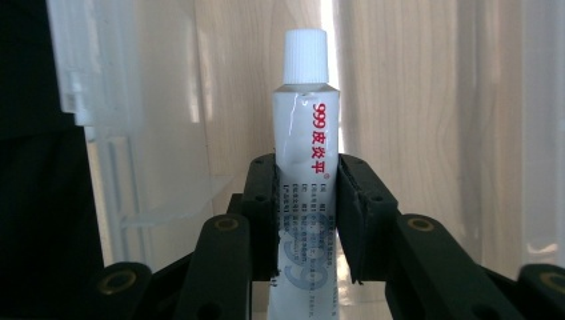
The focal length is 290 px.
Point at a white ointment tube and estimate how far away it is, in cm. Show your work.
Pixel: (304, 175)
Opposite edges: (277, 174), (335, 174)
Apparent span = 335 - 277 = 58 px
Physical span ≈ 1.9 cm
Depth = focal length · physical span / apparent span = 290 · 1.9 / 58 = 9.5 cm
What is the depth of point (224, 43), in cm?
17.8
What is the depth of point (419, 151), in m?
0.19
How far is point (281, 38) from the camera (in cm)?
17.9
